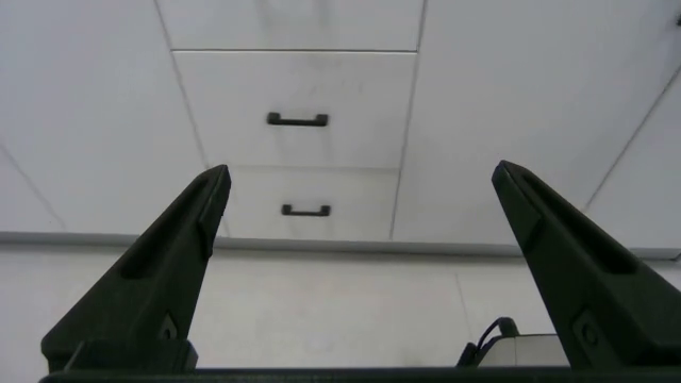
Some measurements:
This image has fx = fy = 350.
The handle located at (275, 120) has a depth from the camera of 57 centimeters.
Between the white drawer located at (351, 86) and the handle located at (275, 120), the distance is 14 centimeters.
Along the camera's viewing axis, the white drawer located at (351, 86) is 55 centimeters out.
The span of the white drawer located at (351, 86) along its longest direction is 36 centimeters.
